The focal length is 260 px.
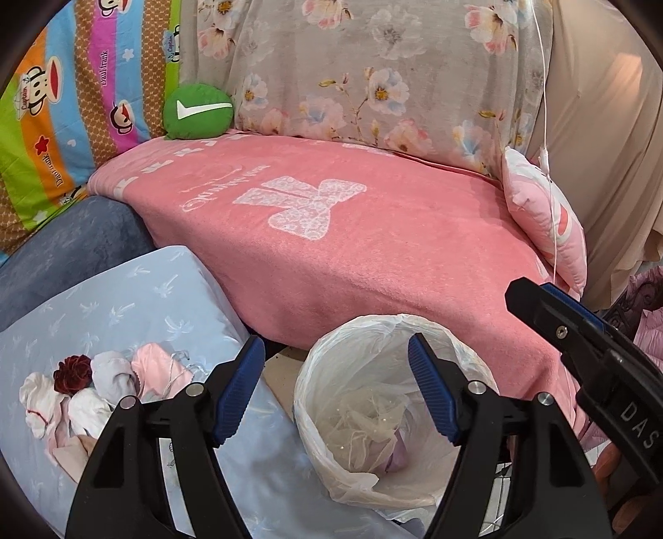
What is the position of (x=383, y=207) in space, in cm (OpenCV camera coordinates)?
(9.7, -13.4, 52.2)

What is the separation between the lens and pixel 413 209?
0.532 meters

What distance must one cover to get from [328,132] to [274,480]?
104.8 cm

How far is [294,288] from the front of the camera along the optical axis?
16.18 inches

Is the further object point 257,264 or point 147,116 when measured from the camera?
point 147,116

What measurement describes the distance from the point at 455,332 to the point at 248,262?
1.166 ft

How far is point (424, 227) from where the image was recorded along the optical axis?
483 mm

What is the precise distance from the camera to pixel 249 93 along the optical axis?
859 mm

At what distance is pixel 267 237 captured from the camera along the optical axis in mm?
402

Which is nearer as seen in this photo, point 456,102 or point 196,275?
point 196,275

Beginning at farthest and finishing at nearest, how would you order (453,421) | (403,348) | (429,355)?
(403,348)
(429,355)
(453,421)

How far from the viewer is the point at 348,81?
0.727m

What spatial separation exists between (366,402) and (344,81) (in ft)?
3.168

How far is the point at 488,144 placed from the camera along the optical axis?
2.277 feet

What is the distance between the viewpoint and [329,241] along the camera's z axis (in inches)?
16.10

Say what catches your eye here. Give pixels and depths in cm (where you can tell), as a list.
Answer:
- pink blanket (373, 249): 41.1 cm
- thin white cord (546, 171)
- green round cushion (198, 111): 85.4 cm
- white plastic bag (385, 406): 39.6 cm
- pale blue pillow (137, 299): 31.3 cm
- floral sheet (373, 71): 66.9 cm

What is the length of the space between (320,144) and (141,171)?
64.8 cm

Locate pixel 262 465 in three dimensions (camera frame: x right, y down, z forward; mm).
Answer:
(-72, 189, 187)
